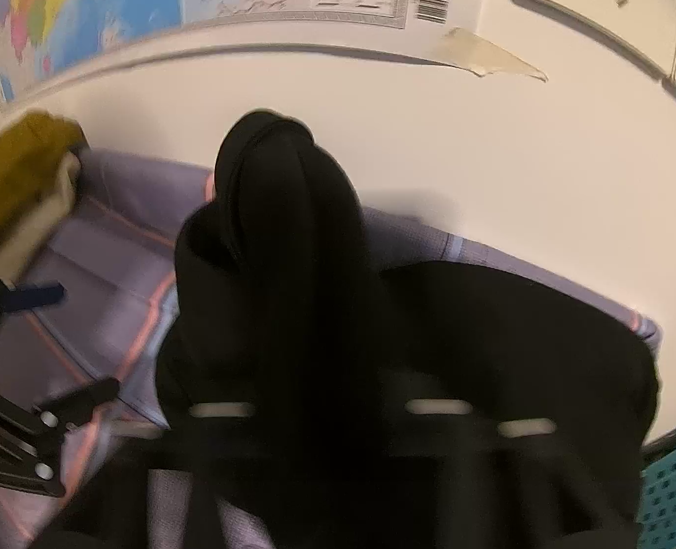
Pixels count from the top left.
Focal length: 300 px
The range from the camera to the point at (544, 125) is 11.1 centimetres.
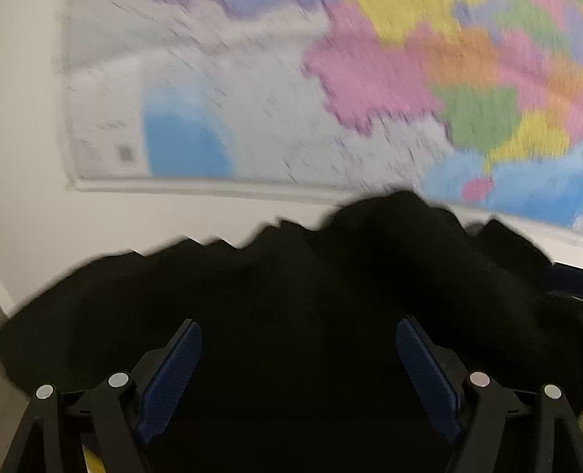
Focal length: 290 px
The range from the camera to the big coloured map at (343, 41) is 20.1 centimetres.
